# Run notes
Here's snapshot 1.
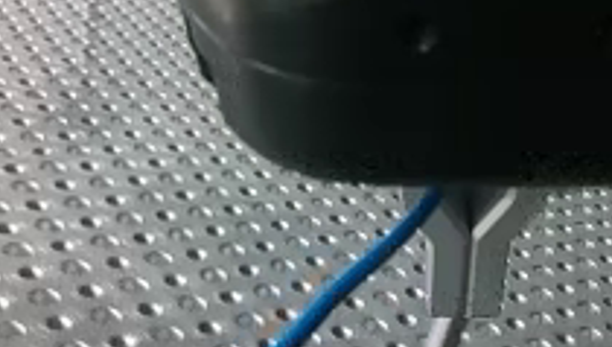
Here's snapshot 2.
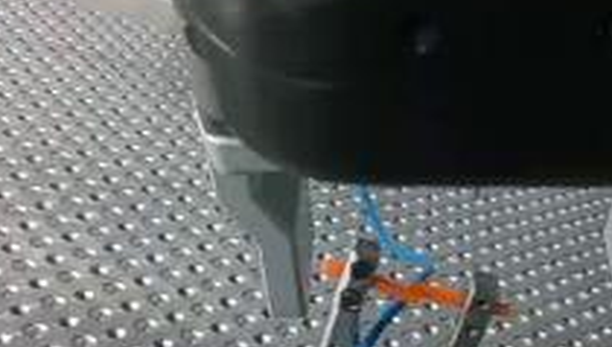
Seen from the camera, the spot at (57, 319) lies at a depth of 38.6 centimeters.
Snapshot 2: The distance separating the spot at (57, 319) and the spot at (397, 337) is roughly 15.5 centimeters.
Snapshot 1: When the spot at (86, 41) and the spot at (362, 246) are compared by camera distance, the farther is the spot at (86, 41).
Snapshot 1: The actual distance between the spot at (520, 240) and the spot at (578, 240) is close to 3.5 centimeters.
